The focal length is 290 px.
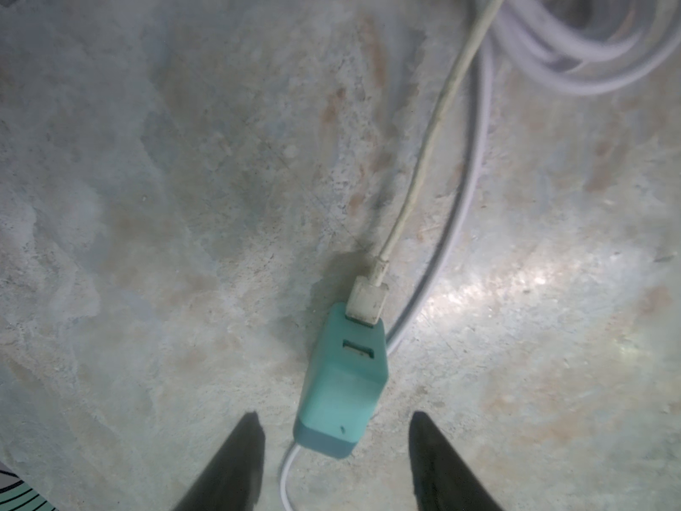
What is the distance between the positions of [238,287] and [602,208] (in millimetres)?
159

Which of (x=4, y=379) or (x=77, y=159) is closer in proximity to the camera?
(x=77, y=159)

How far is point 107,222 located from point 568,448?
27.4 centimetres

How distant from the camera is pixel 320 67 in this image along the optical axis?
0.103 meters

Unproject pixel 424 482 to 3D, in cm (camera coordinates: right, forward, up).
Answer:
(2.3, 7.9, -5.9)

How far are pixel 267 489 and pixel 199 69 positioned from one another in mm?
261

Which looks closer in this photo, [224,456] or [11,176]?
[224,456]

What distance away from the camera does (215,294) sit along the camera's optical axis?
0.486 feet

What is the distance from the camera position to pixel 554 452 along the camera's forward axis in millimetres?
168

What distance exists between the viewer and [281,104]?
109 millimetres

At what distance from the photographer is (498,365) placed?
5.79 inches

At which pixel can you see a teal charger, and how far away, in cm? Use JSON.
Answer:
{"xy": [343, 381], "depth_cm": 10.7}

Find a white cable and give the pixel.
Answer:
[430, 146]

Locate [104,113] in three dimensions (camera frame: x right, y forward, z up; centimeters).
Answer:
(-9.9, 11.8, 5.5)

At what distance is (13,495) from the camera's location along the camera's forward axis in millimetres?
241

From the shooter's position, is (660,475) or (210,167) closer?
(210,167)

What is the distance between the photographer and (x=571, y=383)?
0.147 meters

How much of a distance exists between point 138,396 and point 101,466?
0.354 ft

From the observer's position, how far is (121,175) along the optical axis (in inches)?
5.02
